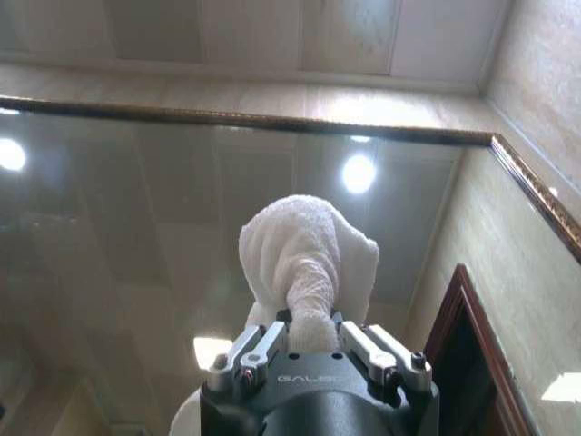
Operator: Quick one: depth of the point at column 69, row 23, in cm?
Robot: 102.7 cm
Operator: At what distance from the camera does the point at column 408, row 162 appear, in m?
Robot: 1.133 m
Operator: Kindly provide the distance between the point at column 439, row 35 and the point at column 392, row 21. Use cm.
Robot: 16.8 cm
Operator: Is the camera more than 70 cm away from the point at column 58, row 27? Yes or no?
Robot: yes
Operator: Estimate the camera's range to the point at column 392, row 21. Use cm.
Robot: 99.7 cm
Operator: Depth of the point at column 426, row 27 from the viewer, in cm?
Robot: 99.7 cm
